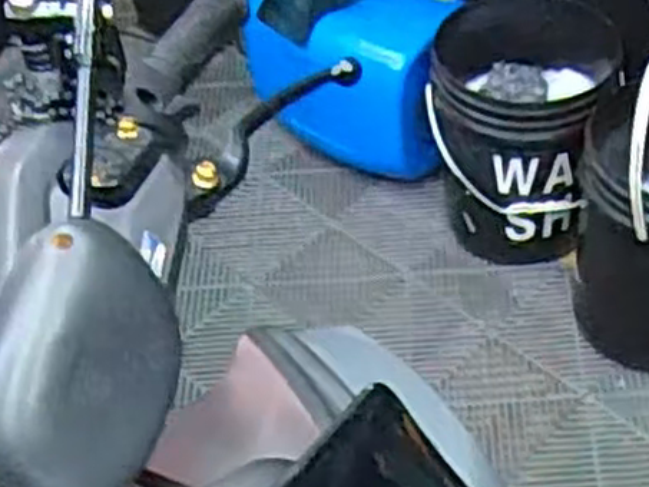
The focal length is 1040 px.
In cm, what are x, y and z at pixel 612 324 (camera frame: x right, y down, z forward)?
(44.8, 12.5, 159.1)

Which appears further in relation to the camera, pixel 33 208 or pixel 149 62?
pixel 149 62

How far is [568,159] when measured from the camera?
1616mm

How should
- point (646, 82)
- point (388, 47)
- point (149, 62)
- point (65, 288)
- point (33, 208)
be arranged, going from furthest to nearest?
point (388, 47)
point (646, 82)
point (149, 62)
point (33, 208)
point (65, 288)

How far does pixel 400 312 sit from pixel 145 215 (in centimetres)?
127.8

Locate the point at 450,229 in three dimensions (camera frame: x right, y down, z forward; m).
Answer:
(0.226, -0.024, 1.860)

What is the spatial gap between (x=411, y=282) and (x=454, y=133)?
290mm

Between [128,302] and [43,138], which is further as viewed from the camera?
[43,138]

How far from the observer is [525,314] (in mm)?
1724

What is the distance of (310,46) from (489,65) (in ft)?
1.053

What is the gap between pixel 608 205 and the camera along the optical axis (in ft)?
4.860

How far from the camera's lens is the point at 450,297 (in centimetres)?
177.2

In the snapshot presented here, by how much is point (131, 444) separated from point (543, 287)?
136.4 cm

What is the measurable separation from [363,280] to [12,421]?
1416 mm

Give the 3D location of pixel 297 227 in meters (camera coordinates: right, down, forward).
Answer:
(-0.049, -0.030, 1.957)

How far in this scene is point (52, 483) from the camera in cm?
44.1

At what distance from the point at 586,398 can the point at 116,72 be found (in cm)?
118.8

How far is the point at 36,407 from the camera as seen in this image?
44.7 centimetres

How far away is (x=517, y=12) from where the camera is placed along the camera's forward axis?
172.2 centimetres

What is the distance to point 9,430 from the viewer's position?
0.445 m

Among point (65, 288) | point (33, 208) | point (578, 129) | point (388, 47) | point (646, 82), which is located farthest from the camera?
point (388, 47)

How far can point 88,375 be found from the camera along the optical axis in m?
0.454

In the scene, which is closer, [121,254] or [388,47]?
[121,254]
